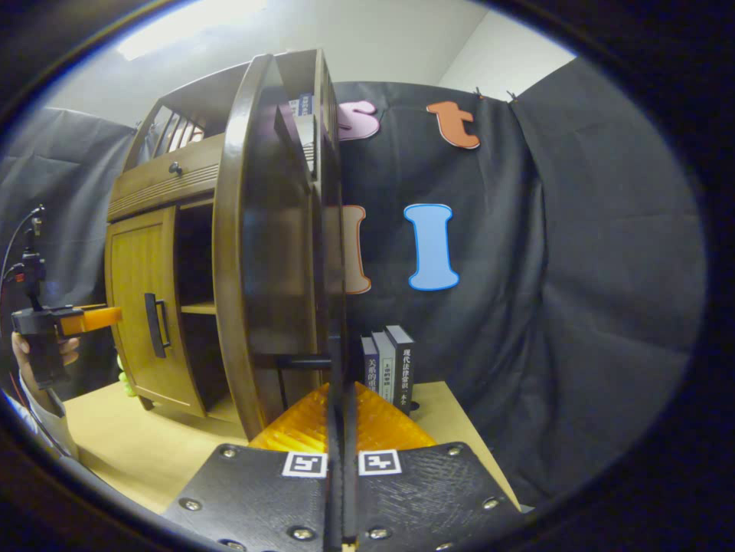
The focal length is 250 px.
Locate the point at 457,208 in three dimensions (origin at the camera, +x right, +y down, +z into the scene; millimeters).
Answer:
(303, -252, 754)

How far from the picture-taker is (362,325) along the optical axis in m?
0.778

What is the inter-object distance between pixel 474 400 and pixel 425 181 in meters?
0.936

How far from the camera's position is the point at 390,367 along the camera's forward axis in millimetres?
510

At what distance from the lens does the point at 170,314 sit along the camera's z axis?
0.359 metres

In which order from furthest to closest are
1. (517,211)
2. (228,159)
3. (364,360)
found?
(517,211) → (364,360) → (228,159)

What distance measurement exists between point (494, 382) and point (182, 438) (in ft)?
3.414

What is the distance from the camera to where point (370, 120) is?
73.2 cm

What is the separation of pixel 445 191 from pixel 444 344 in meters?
0.580

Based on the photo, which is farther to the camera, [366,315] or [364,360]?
[366,315]

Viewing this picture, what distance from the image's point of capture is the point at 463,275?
75.9 centimetres

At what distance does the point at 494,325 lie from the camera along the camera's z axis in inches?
29.84

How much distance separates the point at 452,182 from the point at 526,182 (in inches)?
12.17

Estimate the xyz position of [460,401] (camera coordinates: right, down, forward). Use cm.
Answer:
(37.6, 54.3, 79.2)

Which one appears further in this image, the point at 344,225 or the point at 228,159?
the point at 344,225

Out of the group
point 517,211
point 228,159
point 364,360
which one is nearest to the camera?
point 228,159

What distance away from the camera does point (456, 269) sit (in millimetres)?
760

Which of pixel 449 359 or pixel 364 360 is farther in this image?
pixel 449 359

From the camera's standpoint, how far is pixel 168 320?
359mm

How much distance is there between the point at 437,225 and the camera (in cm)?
75.8

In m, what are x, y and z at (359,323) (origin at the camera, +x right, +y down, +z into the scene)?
(-0.024, 0.172, 0.777)

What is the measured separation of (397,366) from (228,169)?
511 millimetres

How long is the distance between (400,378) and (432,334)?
310mm
